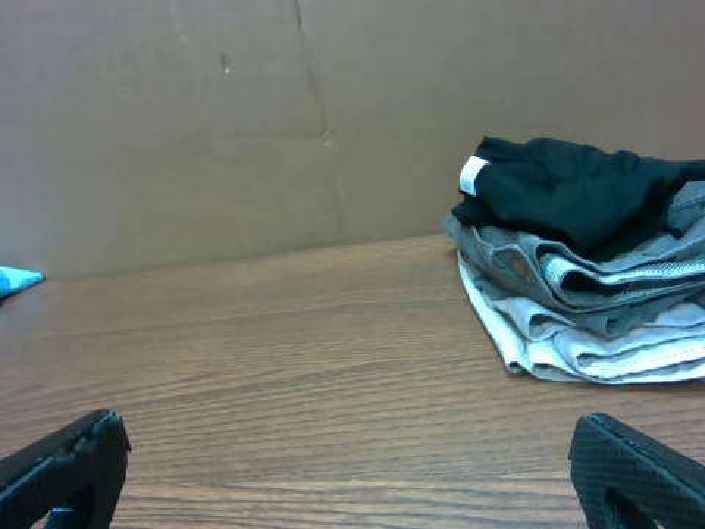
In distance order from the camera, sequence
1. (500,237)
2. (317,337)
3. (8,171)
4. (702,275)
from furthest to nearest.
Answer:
(8,171), (317,337), (500,237), (702,275)

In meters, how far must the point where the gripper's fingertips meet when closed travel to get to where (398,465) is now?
0.238

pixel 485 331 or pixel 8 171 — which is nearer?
pixel 485 331

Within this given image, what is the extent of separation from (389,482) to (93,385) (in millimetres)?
314

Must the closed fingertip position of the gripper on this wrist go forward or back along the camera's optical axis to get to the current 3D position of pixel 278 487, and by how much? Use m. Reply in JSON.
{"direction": "forward", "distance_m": 0.216}

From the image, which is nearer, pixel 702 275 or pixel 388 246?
pixel 702 275

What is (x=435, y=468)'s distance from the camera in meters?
0.303

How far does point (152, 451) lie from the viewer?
36.0 cm

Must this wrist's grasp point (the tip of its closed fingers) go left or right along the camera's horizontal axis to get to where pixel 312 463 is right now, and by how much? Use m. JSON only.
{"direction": "left", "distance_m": 0.026}

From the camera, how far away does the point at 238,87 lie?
576 mm

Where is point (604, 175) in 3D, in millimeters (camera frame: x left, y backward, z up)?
(-217, -409, 77)

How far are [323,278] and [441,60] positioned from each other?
286 mm

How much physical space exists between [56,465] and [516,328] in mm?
364

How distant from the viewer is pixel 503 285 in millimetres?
419

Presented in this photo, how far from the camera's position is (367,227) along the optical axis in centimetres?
64.2

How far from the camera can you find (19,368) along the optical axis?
50.6cm

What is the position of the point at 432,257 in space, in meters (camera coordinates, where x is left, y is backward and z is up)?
(-0.095, -0.569, 0.008)

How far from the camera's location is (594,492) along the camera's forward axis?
8.7 centimetres

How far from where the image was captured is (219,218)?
25.81 inches

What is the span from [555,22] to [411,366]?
1.338ft

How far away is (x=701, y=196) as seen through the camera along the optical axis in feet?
1.174

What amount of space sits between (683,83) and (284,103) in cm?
45.9

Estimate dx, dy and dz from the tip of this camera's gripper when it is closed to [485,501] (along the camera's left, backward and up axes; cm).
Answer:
(-7.8, -18.2, -10.3)

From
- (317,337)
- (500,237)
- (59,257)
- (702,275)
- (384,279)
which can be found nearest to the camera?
(702,275)

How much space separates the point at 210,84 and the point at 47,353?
0.364m

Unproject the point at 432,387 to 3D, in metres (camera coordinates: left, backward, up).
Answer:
(-0.062, -0.370, -0.095)
